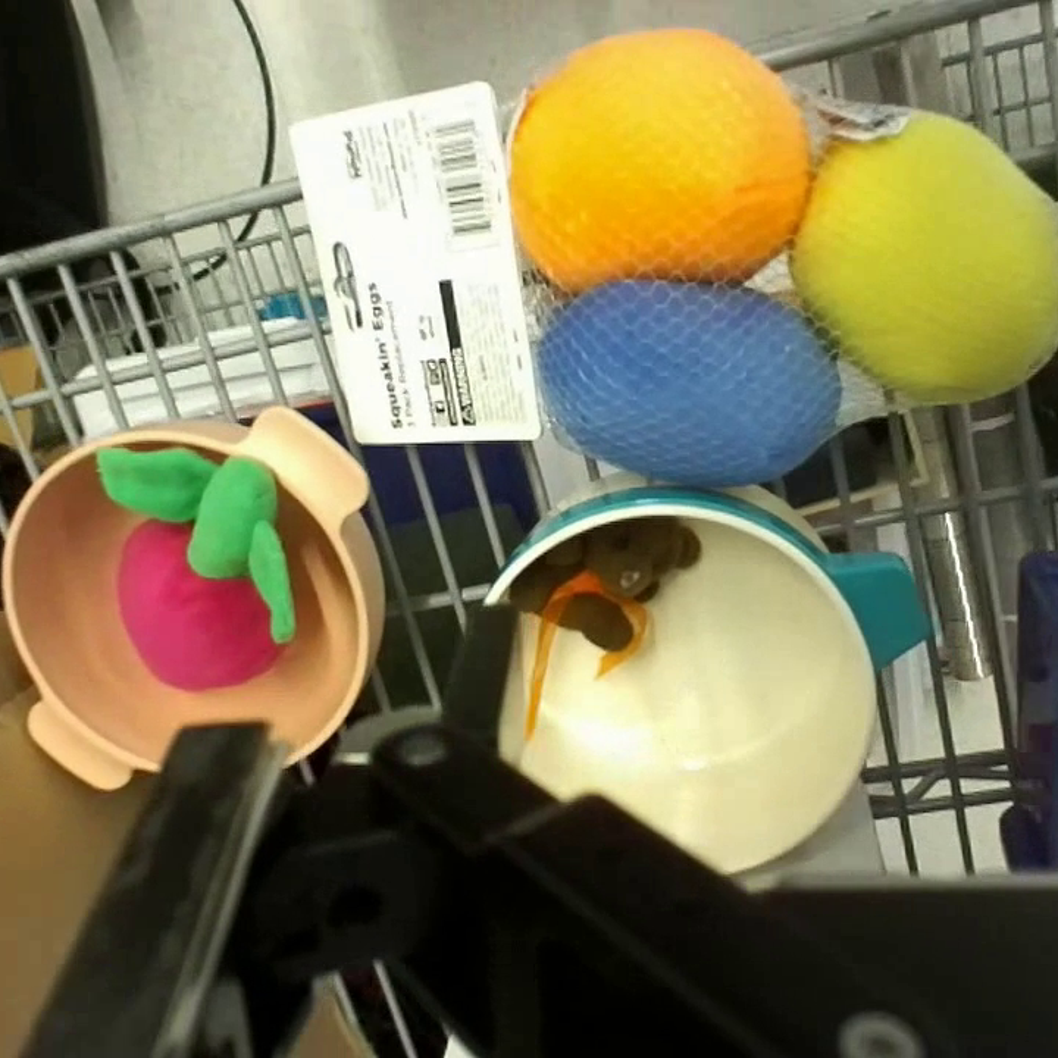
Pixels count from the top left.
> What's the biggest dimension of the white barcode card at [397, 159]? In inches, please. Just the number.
4.1
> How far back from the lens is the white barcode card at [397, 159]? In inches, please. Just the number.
12.6
